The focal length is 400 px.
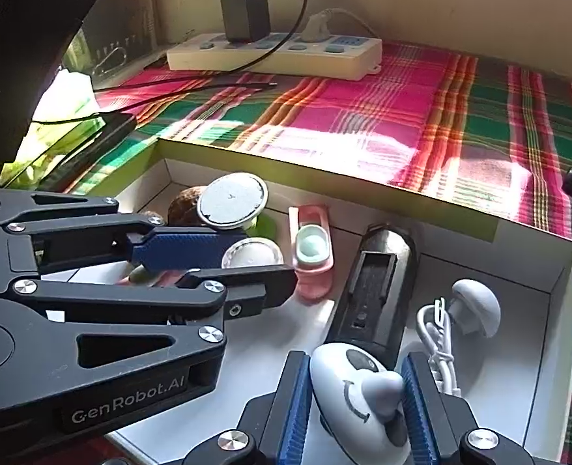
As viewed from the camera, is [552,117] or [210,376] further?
[552,117]

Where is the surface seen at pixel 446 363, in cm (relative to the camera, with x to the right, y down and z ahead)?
(5.6, 4.6, 12.8)

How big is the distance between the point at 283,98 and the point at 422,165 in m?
0.151

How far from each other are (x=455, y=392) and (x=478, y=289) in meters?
0.041

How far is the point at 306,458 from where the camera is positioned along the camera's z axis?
0.126 metres

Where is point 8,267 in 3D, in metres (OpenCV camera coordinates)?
(-0.084, 0.008, 0.098)

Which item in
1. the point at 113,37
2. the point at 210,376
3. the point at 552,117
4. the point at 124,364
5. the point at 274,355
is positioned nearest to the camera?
the point at 124,364

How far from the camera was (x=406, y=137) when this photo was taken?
0.901ft

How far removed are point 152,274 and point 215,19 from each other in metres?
0.483

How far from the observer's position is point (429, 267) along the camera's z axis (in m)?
0.180

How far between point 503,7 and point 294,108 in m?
0.285

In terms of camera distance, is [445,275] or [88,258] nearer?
[88,258]

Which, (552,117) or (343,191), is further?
(552,117)

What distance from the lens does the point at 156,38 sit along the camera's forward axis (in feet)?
1.867

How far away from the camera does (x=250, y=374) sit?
0.155 m

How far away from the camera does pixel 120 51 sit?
51.9 cm

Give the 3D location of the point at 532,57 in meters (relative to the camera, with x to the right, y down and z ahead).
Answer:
(0.279, -0.216, 0.375)

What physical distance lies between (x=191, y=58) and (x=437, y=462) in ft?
1.569

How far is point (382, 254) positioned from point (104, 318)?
4.29 inches

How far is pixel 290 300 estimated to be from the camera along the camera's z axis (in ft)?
0.587

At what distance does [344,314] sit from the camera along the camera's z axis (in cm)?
14.8

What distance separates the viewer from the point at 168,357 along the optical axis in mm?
92

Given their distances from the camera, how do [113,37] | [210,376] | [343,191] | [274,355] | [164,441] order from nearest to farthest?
[210,376] → [164,441] → [274,355] → [343,191] → [113,37]
